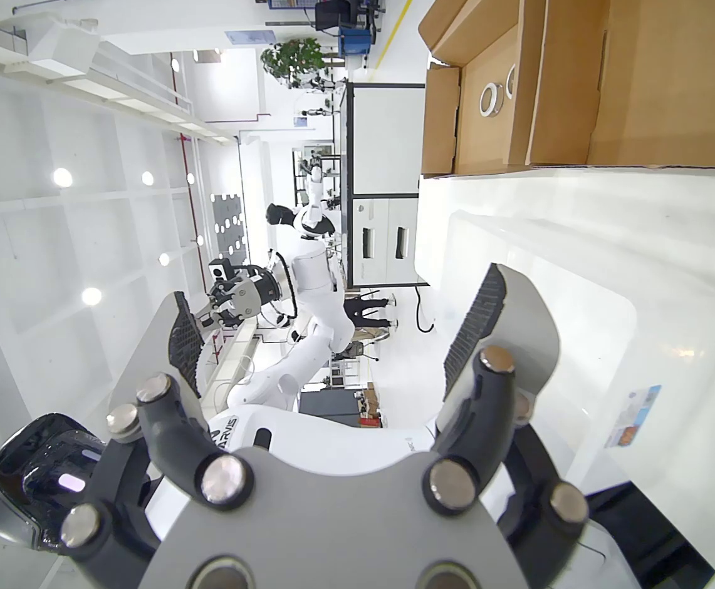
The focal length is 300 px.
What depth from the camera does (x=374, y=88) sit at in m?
0.911

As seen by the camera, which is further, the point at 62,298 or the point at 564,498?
the point at 62,298

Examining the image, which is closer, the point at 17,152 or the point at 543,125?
the point at 543,125

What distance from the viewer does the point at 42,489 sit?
14.95 inches

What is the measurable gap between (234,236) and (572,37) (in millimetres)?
6938

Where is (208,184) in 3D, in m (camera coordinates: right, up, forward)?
(-3.225, 2.319, 6.097)

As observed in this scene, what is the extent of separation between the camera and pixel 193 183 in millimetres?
5961

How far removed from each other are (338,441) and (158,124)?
6.231 m

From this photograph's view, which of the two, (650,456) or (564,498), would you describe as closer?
(564,498)

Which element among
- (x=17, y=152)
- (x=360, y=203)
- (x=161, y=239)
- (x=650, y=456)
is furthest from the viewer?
(x=161, y=239)

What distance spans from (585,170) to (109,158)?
566.8 centimetres

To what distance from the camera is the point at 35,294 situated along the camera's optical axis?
10.147 feet

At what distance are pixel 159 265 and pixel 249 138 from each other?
3.021 meters

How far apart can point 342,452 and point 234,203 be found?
666.6 cm

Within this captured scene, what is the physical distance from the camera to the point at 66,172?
3.349m

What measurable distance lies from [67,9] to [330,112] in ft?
12.875

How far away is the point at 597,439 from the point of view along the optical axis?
0.210 metres

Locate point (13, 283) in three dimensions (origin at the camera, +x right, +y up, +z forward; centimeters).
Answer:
(-369.2, 10.7, 284.2)

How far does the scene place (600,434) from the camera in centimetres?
20.8

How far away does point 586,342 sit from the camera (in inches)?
13.01

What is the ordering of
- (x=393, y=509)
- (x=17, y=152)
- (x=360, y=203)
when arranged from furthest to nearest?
(x=17, y=152)
(x=360, y=203)
(x=393, y=509)

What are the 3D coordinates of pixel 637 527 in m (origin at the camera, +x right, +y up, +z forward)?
(0.382, -0.319, 0.399)

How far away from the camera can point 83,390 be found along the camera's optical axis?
3718 mm
